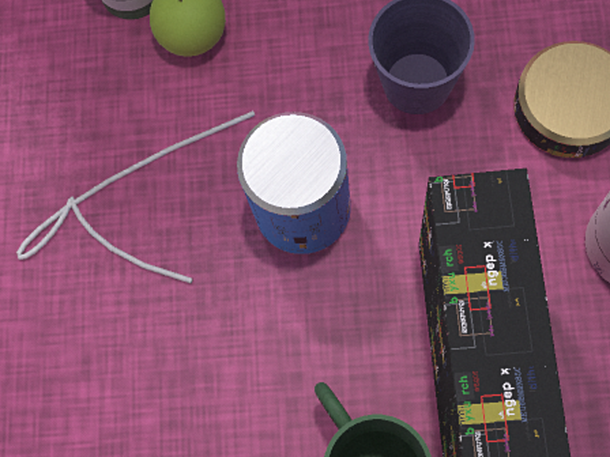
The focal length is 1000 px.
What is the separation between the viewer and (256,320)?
74.8 centimetres

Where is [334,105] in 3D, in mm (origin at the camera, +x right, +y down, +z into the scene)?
(23, -98, 792)

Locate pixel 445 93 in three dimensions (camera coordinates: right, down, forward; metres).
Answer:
(0.105, -0.101, 0.746)

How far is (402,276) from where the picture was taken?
75.0 cm

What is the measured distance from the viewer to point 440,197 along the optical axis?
1.966ft

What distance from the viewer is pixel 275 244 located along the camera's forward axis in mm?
749

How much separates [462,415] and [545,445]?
0.048 m

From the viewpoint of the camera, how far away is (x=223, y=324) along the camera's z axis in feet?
2.458

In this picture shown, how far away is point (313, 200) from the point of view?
656 millimetres

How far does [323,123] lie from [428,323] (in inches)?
6.72

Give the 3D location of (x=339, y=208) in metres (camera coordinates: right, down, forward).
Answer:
(0.024, -0.014, 0.698)

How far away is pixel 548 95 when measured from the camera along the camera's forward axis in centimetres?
74.4

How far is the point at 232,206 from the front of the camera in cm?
77.5

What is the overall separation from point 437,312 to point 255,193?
142 mm

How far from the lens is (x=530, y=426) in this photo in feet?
1.834
